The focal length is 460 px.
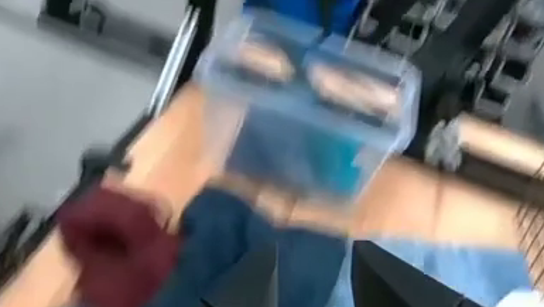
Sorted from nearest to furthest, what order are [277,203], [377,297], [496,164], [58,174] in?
[377,297]
[277,203]
[496,164]
[58,174]

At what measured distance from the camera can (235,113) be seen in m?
0.53

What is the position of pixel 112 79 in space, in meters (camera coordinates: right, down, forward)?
(-0.716, -0.327, 2.053)

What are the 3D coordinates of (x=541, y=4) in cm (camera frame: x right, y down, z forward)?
(113.3, -62.1, 195.2)

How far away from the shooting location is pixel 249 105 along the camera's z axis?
51.6 centimetres

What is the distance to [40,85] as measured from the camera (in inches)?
75.66

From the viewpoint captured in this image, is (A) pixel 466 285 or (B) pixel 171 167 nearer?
(A) pixel 466 285

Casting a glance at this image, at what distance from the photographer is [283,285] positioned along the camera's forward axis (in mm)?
403

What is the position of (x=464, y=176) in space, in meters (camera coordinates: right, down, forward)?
(0.297, 0.036, 0.707)

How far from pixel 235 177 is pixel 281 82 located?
150 mm

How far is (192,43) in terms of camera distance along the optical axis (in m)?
0.69

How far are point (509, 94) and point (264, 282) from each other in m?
2.48

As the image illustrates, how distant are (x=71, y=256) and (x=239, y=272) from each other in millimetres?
441

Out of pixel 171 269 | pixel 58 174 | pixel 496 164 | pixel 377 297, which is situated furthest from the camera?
pixel 58 174

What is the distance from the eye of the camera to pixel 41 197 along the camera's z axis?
1501mm

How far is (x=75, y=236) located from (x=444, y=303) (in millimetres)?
465

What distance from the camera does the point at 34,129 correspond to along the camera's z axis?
1.73 meters

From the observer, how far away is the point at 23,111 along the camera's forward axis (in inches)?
70.22

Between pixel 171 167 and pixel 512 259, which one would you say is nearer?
pixel 512 259

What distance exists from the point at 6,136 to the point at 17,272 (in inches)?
56.28

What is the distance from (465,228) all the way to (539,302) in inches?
14.73

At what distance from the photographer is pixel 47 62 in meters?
2.04

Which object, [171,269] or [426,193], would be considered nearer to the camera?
[171,269]
